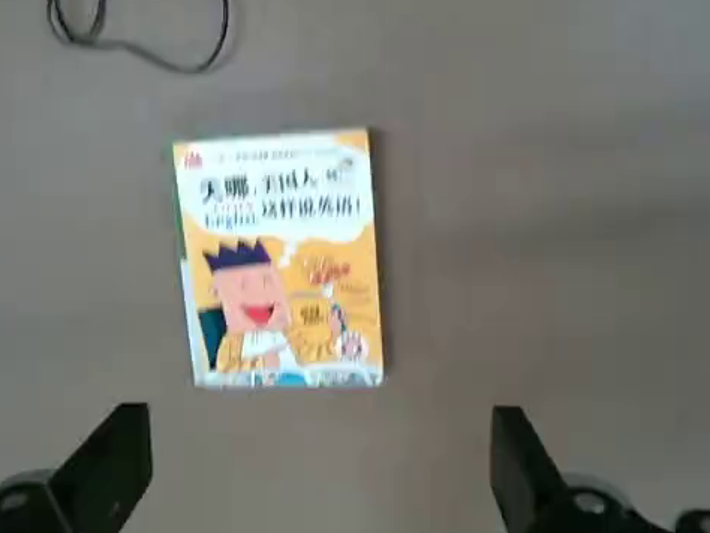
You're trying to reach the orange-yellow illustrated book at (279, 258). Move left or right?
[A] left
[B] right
A
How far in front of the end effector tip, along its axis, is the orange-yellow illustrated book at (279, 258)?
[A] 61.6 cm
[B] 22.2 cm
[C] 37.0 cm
C
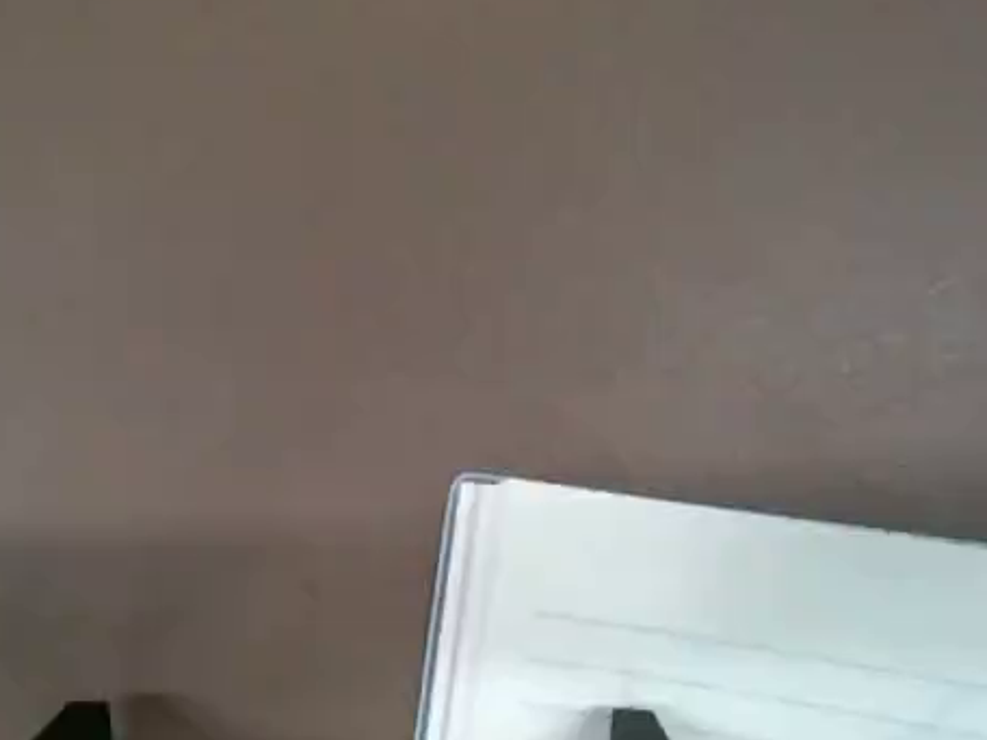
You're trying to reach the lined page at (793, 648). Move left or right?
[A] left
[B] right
B
